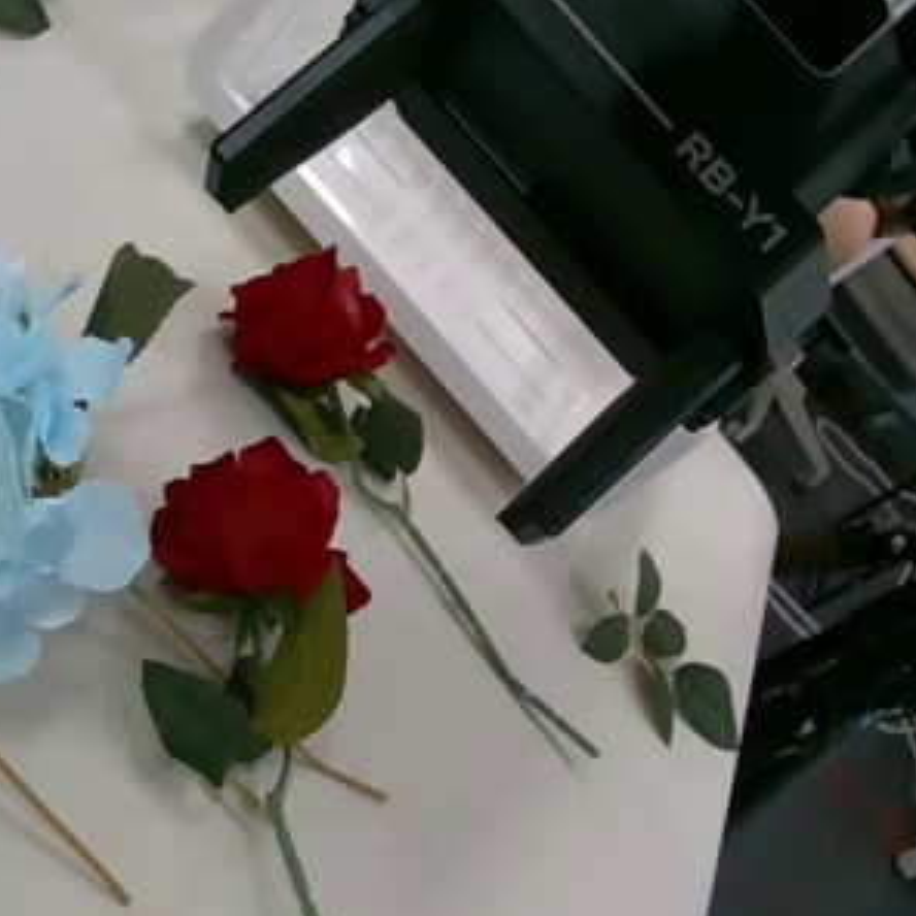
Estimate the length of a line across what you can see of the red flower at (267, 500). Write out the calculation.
Physical size ≈ 6.5 cm
Opposite edges: (255, 594), (276, 441)
Size in pixels = sqrt((276 - 255)^2 + (594 - 441)^2) = 154 px
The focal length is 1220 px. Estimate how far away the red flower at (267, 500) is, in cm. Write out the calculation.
Depth = focal length * physical size / size in pixels = 1220 * 6.5 / 154 = 51.5 cm
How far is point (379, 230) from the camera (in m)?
0.791
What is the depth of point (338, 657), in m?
0.499
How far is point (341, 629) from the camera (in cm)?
50.1
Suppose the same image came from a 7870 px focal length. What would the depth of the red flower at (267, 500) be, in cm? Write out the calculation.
Depth = focal length * physical size / size in pixels = 7870 * 6.5 / 154 = 332.2 cm
